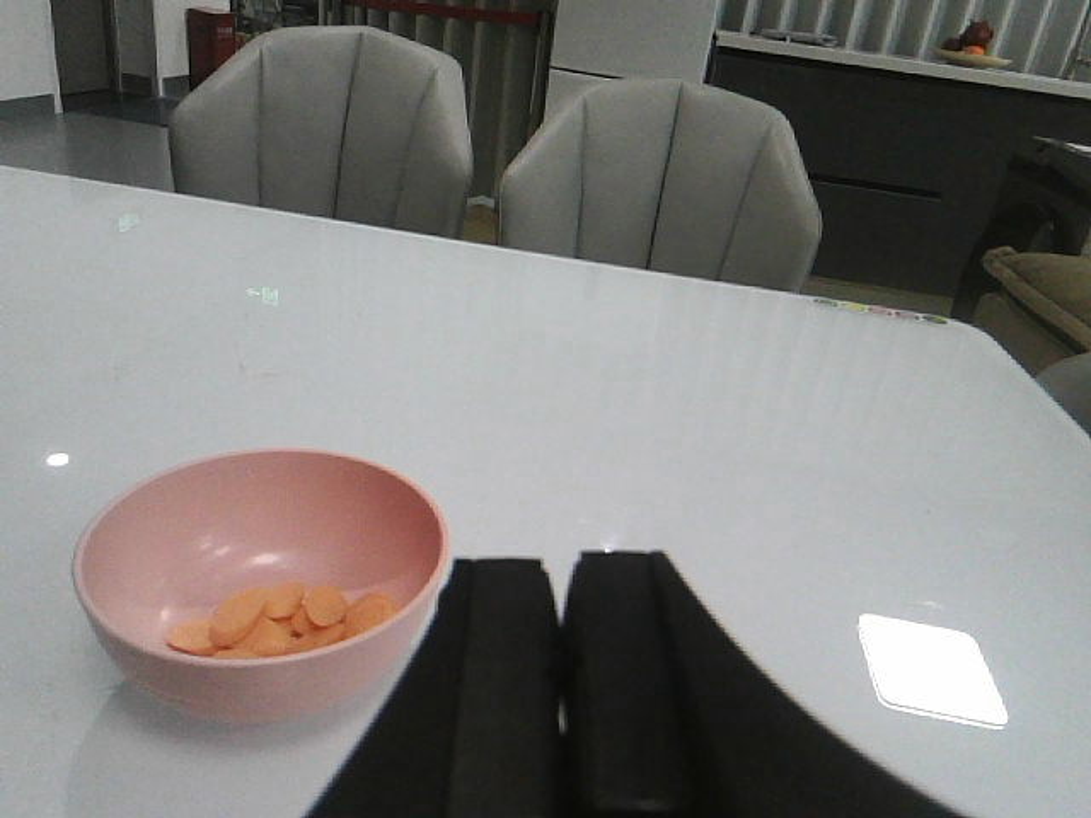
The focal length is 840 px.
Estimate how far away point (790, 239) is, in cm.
118.2
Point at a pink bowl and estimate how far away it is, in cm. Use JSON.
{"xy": [217, 527], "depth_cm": 36.9}
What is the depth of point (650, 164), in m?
1.290
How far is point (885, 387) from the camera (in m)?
0.689
